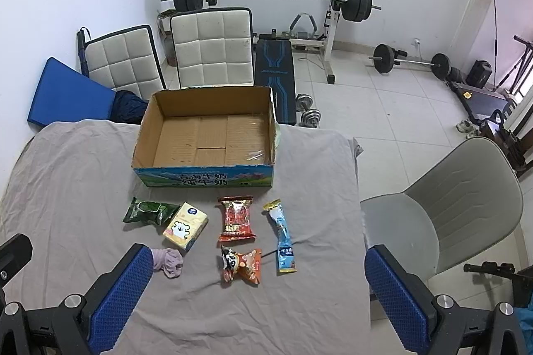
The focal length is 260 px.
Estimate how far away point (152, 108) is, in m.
0.650
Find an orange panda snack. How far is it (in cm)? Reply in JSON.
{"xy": [242, 265], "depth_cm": 47.9}
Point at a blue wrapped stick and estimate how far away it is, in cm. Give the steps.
Location: (280, 235)
Edge pixels: (271, 201), (288, 272)
Size in pixels = √((288 - 271)² + (272 - 201)²) = 73 px
Physical size ≈ 16.5 cm
Depth = focal length · physical size / size in pixels = 260 · 16.5 / 73 = 58.8 cm
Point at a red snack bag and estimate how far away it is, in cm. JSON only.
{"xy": [237, 219], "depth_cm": 55.8}
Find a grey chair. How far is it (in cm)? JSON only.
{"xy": [446, 209], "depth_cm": 78.4}
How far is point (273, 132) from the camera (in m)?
0.587
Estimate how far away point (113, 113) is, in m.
1.080
